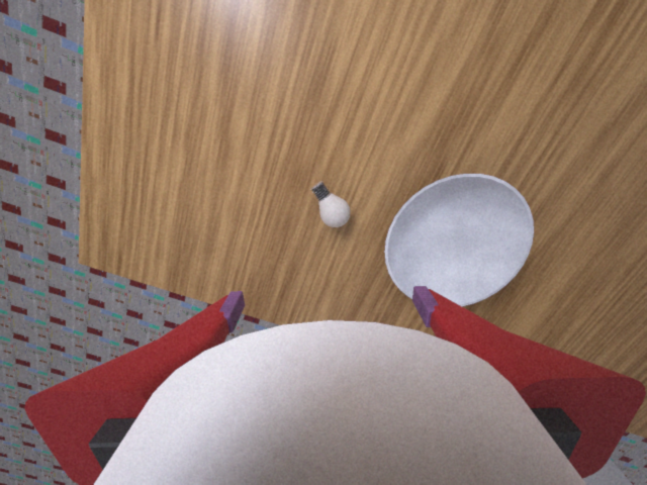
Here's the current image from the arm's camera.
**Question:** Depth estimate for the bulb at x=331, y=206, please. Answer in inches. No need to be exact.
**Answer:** 12 inches

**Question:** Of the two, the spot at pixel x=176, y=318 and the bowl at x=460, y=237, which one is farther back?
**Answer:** the spot at pixel x=176, y=318

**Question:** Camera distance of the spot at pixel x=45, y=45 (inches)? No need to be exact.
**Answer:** 35 inches

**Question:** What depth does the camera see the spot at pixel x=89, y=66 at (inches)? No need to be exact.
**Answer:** 11 inches

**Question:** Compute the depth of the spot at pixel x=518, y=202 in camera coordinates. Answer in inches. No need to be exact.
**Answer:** 11 inches

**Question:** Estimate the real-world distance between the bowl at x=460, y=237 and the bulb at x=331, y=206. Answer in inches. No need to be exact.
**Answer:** 7 inches

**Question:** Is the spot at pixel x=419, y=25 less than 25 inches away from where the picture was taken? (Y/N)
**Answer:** Y

